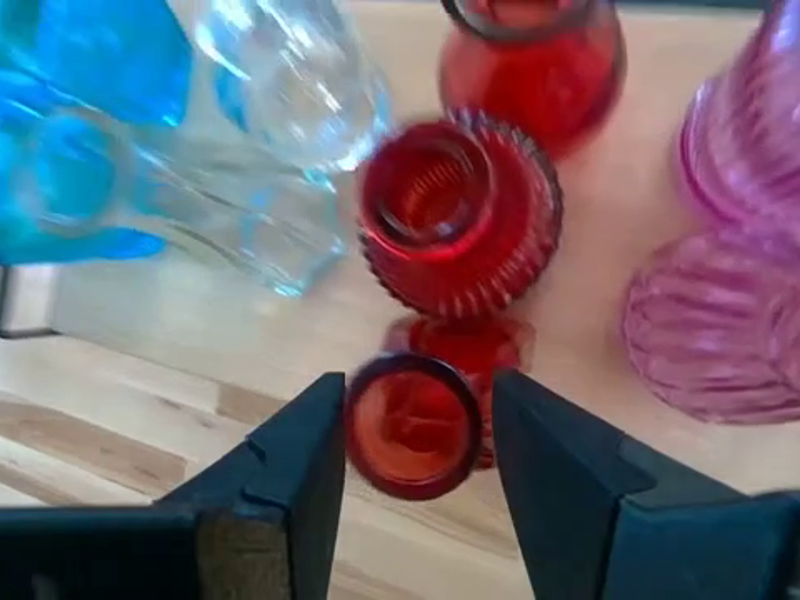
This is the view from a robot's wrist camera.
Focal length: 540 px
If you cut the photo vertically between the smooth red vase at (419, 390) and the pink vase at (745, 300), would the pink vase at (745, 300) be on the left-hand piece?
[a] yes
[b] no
[b]

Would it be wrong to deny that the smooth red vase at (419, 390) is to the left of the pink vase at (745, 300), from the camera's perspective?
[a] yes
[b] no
[a]

